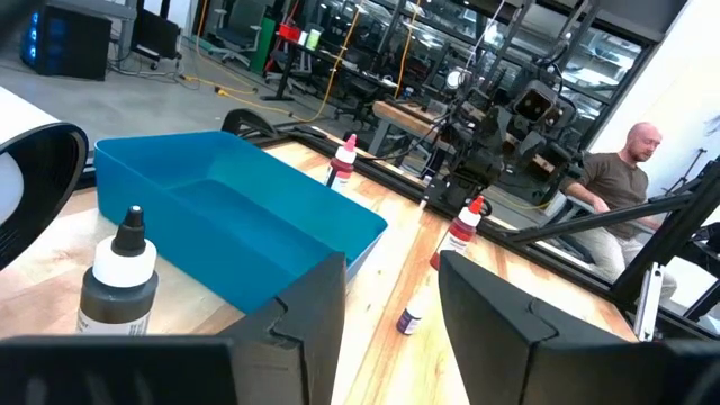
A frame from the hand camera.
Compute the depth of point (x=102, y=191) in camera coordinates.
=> I'd say 32.7cm.
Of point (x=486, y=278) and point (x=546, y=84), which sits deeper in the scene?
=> That would be point (x=546, y=84).
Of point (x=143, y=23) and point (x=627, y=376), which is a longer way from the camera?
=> The more distant is point (x=143, y=23).
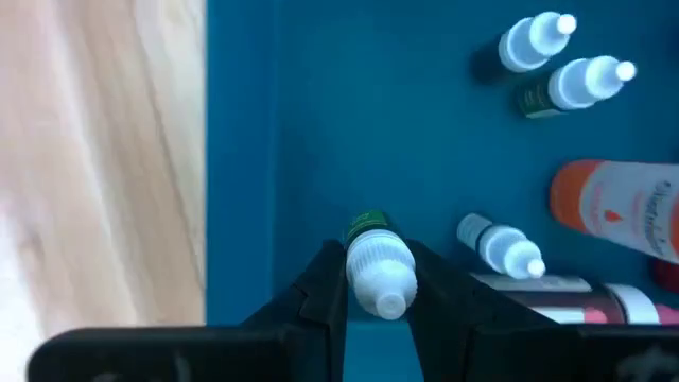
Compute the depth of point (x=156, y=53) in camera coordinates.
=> I'd say 14.9cm.
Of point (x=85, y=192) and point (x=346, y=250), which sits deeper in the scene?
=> That would be point (x=85, y=192).
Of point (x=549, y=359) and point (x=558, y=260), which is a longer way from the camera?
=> The more distant is point (x=558, y=260).
